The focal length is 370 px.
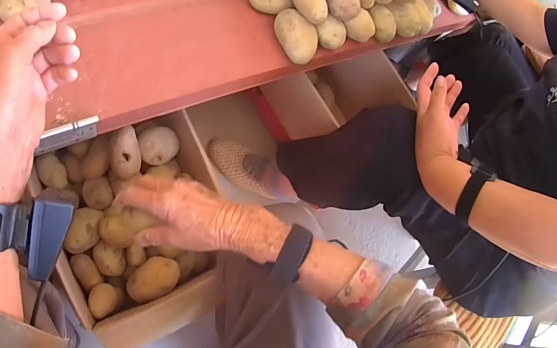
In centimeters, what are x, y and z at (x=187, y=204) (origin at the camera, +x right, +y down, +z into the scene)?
(-8.8, 3.0, 35.5)

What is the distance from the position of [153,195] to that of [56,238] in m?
0.130

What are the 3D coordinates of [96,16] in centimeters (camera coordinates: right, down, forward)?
(-24.6, -21.3, 43.0)

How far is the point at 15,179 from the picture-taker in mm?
214

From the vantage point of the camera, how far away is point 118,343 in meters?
0.508

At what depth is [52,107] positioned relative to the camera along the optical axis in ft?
1.192

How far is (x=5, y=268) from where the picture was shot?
21.1 centimetres

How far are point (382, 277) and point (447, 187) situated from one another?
0.550 ft

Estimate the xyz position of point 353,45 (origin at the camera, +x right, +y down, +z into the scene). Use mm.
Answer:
(132, -213, 598)

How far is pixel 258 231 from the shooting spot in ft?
1.166

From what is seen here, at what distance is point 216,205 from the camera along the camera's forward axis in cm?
36.9

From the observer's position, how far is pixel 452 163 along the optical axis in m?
0.435

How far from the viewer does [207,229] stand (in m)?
0.352

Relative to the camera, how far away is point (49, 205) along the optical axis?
226 mm
